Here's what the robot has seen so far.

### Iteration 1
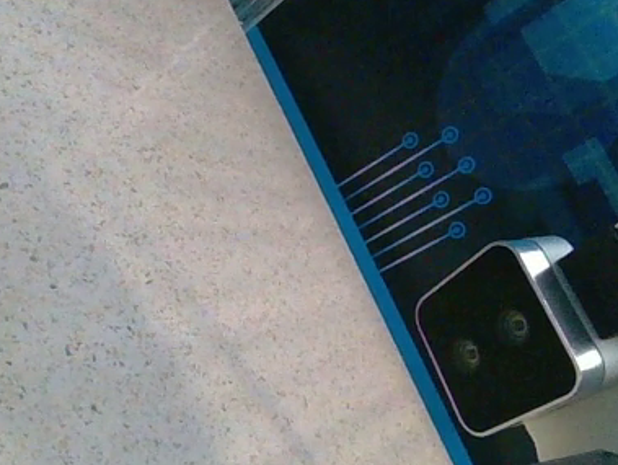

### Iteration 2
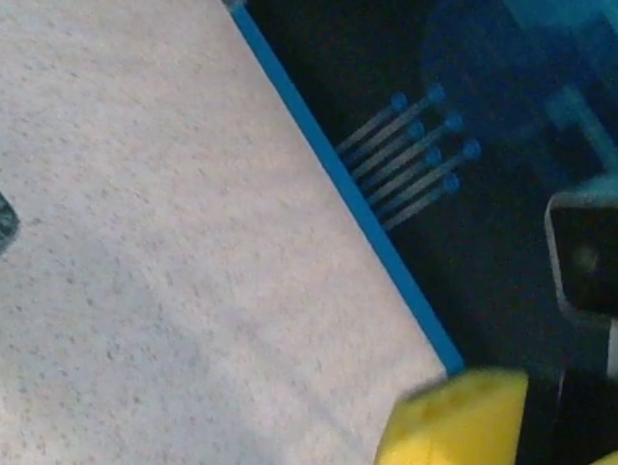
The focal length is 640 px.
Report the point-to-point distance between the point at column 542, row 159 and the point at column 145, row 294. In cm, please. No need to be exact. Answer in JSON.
{"estimate_cm": 45}
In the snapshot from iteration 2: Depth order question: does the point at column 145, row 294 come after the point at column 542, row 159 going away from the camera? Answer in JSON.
{"estimate": false}
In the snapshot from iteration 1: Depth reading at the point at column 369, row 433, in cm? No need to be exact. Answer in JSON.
{"estimate_cm": 51}
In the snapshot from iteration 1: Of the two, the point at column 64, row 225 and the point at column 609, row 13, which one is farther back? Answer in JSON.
{"estimate": "point at column 609, row 13"}
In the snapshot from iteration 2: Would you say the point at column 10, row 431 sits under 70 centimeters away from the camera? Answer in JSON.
{"estimate": true}
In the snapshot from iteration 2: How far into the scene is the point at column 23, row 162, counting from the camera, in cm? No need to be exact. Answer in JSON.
{"estimate_cm": 41}
